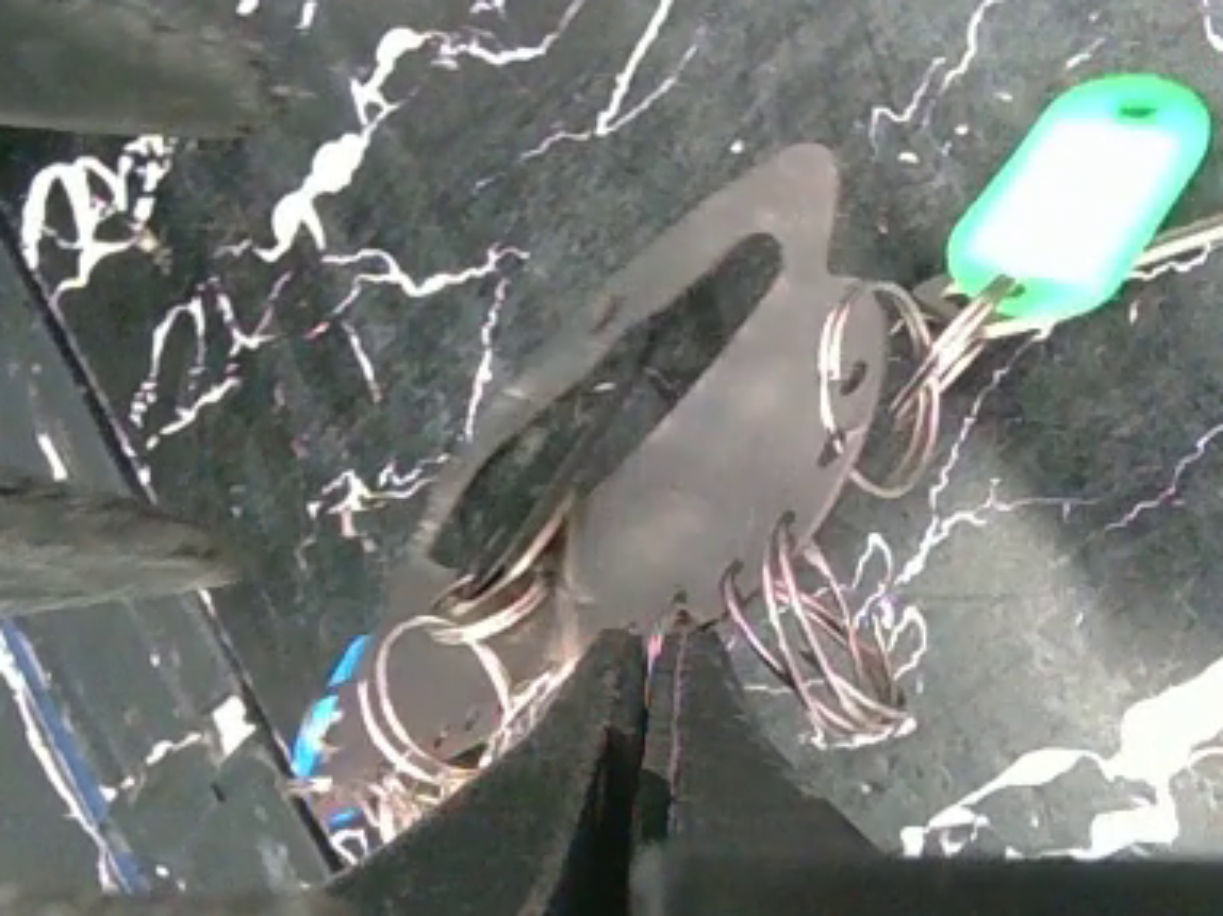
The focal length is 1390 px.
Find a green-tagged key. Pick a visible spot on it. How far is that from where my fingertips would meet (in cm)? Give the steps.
Where the fingertips would meet: pixel (650, 660), depth ≈ 14.9 cm
Green-tagged key: pixel (1055, 228), depth ≈ 18.2 cm
Forward = object depth − fingertip depth = 18.2 − 14.9 = 3.3 cm
Right of the fingertips ≈ 5.1 cm
Down from the fingertips ≈ -5.3 cm
Distance = √(forward² + right² + down²) = √(3.3² + 5.1² + (-5.3)²) = 8.1 cm
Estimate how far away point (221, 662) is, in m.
0.31
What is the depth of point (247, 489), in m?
0.29
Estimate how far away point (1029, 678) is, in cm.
21.5
